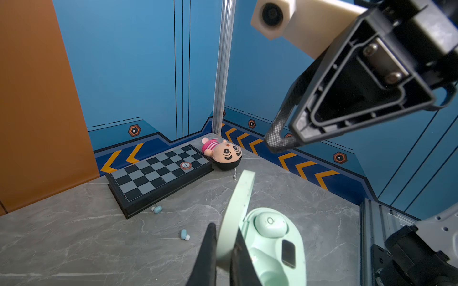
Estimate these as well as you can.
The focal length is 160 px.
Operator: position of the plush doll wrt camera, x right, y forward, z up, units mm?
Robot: 6, 600, -43
